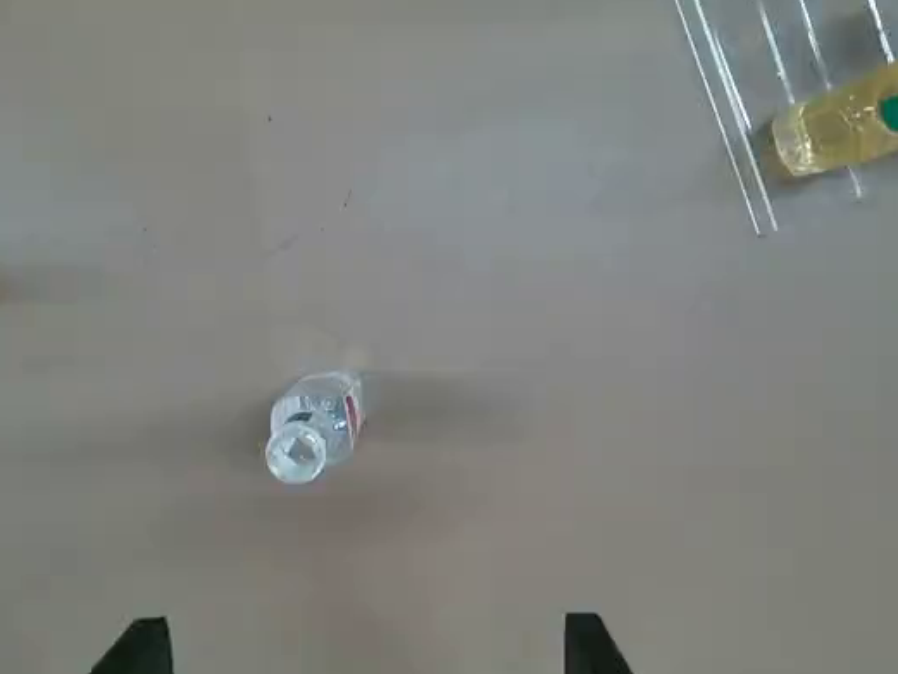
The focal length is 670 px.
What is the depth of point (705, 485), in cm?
64.4
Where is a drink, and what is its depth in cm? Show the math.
Pixel: (866, 119)
Opposite edges: (858, 81), (889, 152)
Apparent span = √((889 − 858)² + (152 − 81)²) = 77 px
Real span ≈ 5.5 cm
Depth = focal length × real span / apparent span = 670 × 5.5 / 77 = 47.9 cm
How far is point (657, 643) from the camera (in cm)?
67.4
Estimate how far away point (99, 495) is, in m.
0.67
